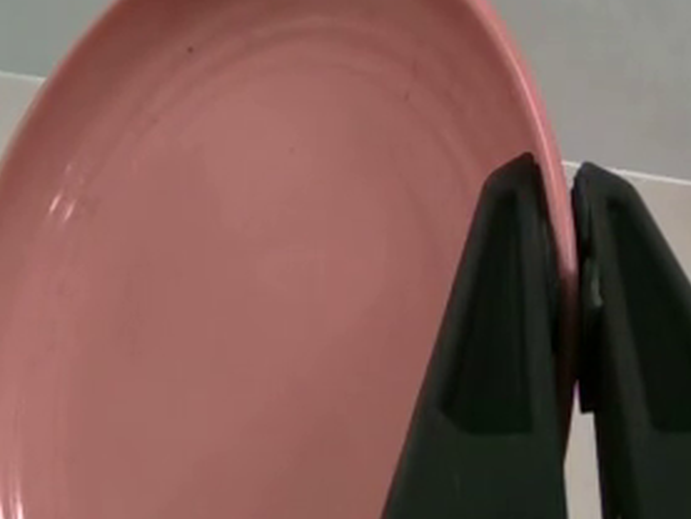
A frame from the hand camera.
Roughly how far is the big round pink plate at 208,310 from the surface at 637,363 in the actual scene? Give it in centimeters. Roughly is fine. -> Roughly 11 centimeters.
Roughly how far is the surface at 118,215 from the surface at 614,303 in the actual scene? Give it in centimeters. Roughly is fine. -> Roughly 14 centimeters.
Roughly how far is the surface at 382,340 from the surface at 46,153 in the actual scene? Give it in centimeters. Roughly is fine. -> Roughly 10 centimeters.
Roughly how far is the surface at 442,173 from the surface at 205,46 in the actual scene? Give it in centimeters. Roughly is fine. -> Roughly 7 centimeters.
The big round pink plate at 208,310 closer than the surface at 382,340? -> no
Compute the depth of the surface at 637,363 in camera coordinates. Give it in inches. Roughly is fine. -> 3 inches or so.
